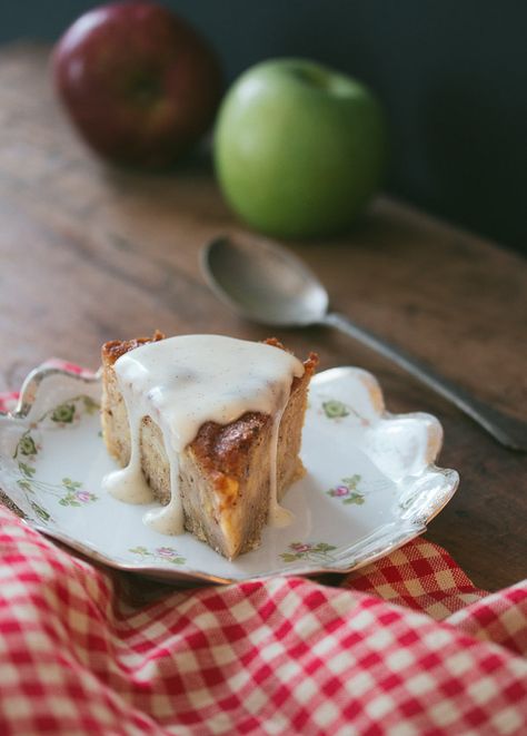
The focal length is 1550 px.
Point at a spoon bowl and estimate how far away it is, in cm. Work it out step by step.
Pixel: (265, 283)
Opposite edges: (202, 254), (326, 312)
Size in the image = √((326 − 202)² + (312 − 254)²) = 137 px
True size ≈ 5.2 cm
Depth = focal length × true size ÷ size in the image = 1550 × 5.2 ÷ 137 = 58.8 cm
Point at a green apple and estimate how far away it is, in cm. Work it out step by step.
Pixel: (298, 148)
Opposite edges: (287, 59), (309, 235)
Size in the image = √((309 − 287)² + (235 − 59)²) = 177 px
True size ≈ 7.2 cm
Depth = focal length × true size ÷ size in the image = 1550 × 7.2 ÷ 177 = 63.1 cm
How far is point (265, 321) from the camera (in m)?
0.573
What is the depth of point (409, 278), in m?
0.620
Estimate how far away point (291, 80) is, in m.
0.627
